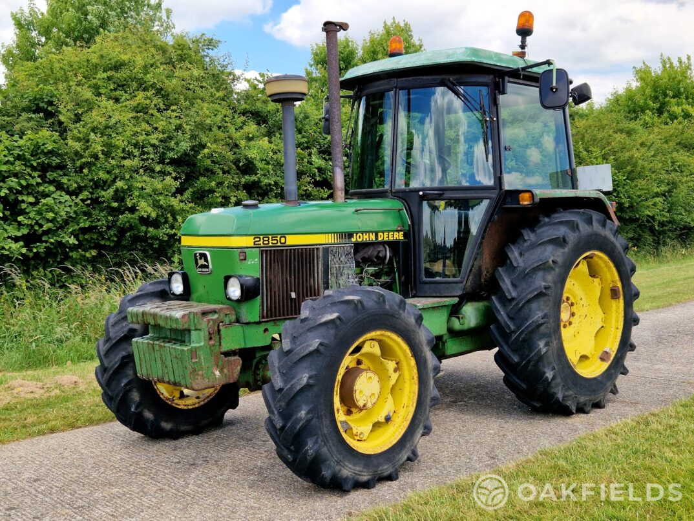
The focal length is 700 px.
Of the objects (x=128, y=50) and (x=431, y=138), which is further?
(x=128, y=50)

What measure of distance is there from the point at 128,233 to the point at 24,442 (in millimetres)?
7271

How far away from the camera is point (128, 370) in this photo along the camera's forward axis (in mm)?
4684

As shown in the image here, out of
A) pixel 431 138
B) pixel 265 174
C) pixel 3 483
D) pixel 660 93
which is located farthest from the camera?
pixel 660 93

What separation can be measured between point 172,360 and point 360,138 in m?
2.34

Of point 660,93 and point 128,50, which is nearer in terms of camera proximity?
point 128,50

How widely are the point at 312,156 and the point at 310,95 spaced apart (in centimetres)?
494

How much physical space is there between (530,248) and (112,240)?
864 centimetres

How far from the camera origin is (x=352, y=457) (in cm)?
381

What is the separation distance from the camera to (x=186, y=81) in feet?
47.1

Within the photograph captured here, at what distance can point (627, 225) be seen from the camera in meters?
20.1

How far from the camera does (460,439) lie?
464 centimetres

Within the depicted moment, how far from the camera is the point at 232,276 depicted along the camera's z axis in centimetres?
438

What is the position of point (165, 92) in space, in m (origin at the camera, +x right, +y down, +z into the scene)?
(-3.56, -3.30, 13.83)

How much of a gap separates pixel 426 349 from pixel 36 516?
2.31 m

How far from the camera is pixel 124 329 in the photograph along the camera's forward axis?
15.5 feet

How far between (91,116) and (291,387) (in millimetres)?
9900

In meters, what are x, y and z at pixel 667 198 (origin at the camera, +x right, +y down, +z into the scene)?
(9.76, -1.88, 21.41)

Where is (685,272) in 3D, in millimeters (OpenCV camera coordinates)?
(7095, 251, 14758)

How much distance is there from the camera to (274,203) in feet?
16.1

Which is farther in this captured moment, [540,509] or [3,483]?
[3,483]

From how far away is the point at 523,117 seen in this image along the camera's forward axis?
18.1ft

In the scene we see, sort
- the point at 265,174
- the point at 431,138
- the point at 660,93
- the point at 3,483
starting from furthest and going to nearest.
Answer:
1. the point at 660,93
2. the point at 265,174
3. the point at 431,138
4. the point at 3,483
